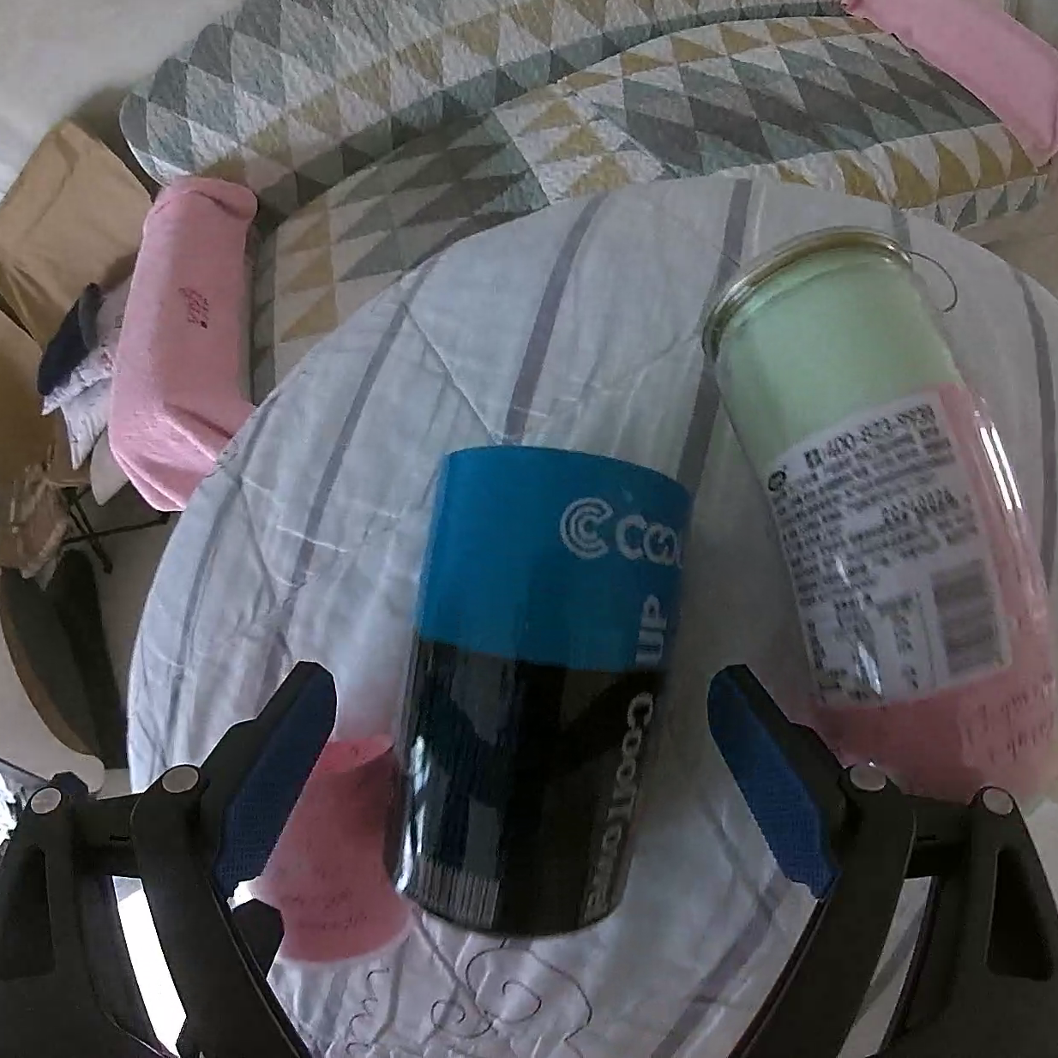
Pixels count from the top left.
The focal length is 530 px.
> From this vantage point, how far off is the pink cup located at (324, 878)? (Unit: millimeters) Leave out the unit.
112
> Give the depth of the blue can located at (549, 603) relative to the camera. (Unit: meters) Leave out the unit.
0.098
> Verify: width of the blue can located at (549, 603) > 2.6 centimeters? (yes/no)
yes
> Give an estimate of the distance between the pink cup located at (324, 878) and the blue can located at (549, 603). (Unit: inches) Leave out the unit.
3.9
